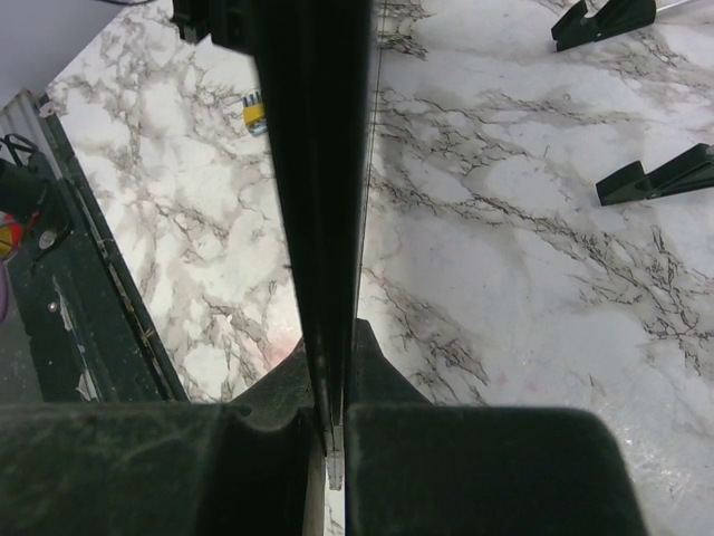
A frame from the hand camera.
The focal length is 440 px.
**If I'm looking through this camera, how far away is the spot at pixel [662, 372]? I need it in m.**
0.263 metres

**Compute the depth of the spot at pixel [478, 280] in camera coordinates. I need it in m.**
0.327 metres

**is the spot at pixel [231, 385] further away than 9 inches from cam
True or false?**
True

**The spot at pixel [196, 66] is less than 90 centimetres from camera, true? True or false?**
True

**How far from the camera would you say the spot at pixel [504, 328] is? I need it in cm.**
30.8 centimetres

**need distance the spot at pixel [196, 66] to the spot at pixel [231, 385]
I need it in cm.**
42.5 centimetres

